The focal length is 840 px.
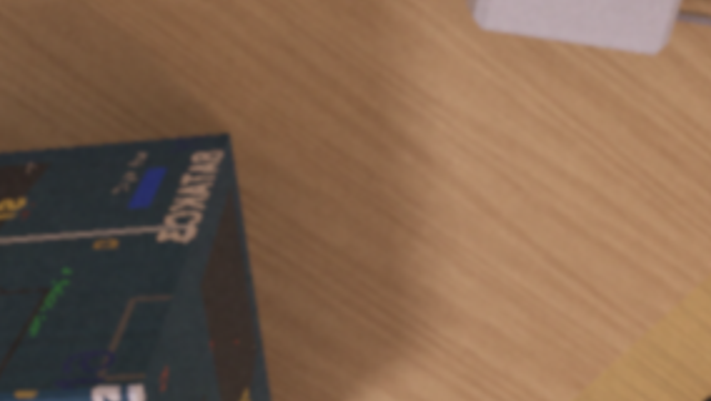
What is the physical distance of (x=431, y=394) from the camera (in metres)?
0.25

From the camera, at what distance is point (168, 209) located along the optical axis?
173 millimetres

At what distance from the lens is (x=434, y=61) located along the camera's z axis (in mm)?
201

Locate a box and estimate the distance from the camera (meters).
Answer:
[3, 349], 0.134 meters

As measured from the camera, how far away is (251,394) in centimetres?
21.4
